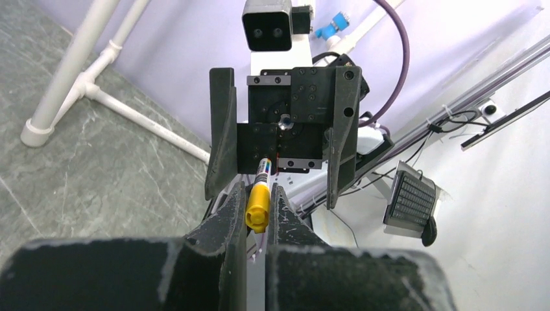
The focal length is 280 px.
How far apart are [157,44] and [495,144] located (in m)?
1.192

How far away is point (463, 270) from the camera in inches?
55.92

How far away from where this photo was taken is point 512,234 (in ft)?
4.159

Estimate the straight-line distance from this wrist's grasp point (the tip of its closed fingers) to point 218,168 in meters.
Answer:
0.067

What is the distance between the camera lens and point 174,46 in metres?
0.746

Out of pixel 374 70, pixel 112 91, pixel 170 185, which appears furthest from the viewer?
pixel 374 70

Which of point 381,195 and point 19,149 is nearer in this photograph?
point 19,149

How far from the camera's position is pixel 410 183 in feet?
2.475

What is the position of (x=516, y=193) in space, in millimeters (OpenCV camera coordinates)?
(998, 149, 1140)

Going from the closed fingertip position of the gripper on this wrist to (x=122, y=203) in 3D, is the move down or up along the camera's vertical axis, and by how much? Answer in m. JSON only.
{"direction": "down", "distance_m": 0.071}

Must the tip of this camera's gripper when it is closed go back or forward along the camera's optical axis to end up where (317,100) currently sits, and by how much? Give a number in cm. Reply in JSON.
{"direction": "forward", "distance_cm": 10.1}

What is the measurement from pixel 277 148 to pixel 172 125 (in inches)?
23.19

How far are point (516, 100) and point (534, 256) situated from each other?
965 mm

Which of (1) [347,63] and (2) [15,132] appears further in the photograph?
(2) [15,132]

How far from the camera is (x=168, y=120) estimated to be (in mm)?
775

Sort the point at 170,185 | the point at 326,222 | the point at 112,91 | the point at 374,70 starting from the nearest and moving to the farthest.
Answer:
the point at 170,185 < the point at 112,91 < the point at 374,70 < the point at 326,222

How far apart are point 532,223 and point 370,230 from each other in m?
0.710

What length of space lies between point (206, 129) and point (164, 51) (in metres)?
0.246

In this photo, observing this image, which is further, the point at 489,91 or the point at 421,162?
the point at 421,162

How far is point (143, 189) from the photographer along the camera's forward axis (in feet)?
1.902

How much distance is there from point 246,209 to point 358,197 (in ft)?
3.729

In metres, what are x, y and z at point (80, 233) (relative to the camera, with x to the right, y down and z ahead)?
(-0.312, 0.123, 0.445)

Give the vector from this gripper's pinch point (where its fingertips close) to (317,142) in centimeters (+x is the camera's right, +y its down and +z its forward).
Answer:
(4.8, -3.2, 12.1)

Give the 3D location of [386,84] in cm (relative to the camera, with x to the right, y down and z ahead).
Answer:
(31.3, -20.3, 78.0)

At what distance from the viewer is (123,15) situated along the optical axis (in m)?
0.711

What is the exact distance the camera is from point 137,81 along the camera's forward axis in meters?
0.803

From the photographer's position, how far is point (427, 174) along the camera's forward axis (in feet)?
3.632
